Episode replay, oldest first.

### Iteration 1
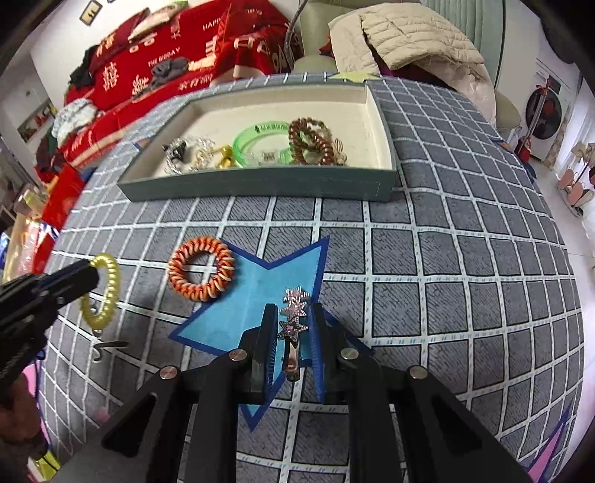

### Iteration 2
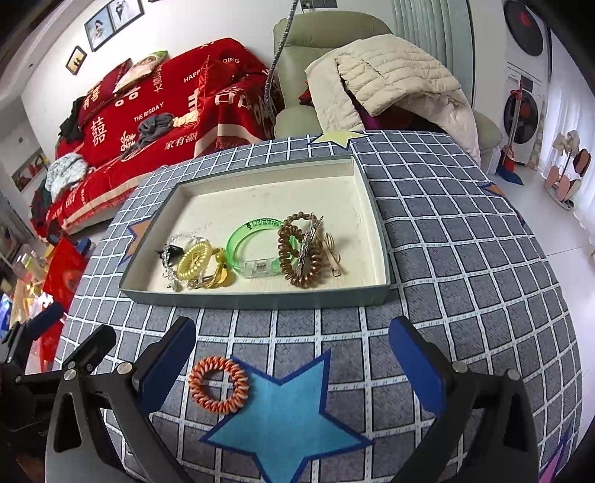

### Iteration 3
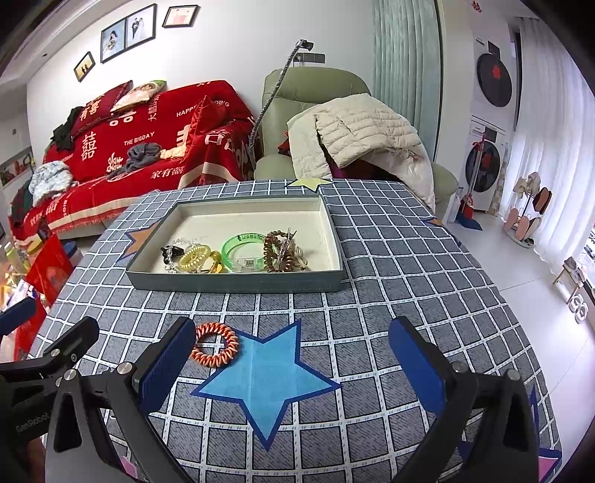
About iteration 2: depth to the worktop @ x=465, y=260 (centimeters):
19.6
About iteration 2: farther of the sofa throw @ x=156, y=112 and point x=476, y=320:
sofa throw @ x=156, y=112
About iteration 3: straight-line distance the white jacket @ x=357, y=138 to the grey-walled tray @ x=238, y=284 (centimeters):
63.5
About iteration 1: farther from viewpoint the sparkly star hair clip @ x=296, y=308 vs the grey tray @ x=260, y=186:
grey tray
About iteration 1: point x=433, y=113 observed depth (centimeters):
25.7
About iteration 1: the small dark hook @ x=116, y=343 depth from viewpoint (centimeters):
14.4
